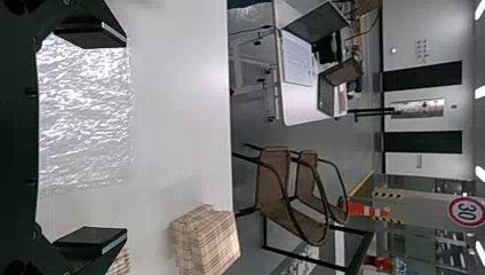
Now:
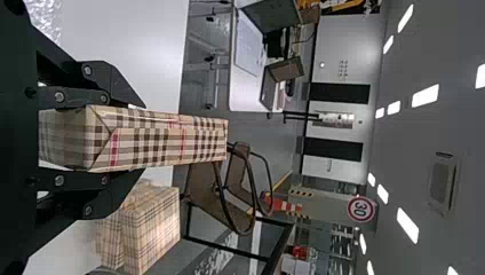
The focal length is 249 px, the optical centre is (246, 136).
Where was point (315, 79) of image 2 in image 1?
[387, 68]
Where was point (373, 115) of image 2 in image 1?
[471, 95]
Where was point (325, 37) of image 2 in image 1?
[393, 19]
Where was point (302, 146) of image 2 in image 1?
[382, 142]
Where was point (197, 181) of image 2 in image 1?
[263, 195]
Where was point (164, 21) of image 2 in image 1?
[208, 71]
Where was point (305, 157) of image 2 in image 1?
[388, 155]
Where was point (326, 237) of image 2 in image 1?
[429, 245]
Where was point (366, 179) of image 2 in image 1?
[473, 173]
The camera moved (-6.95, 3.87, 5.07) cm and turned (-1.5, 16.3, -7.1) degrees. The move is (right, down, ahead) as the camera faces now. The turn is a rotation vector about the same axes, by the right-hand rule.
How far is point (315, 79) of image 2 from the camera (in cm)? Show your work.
Same point in image 1: (387, 68)
Lens distortion: small
Without the rotation = (387, 68) rotated by (1.5, -16.3, 7.1) degrees = (312, 81)
Parallax in x = 312 − 315 = -3 px, too small to triangulate
Estimated depth ≈ 944.8 cm
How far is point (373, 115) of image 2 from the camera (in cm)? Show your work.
Same point in image 1: (471, 95)
Lens distortion: small
Without the rotation = (471, 95) rotated by (1.5, -16.3, 7.1) degrees = (370, 116)
Parallax in x = 370 − 373 = -3 px, too small to triangulate
Estimated depth ≈ 880.3 cm
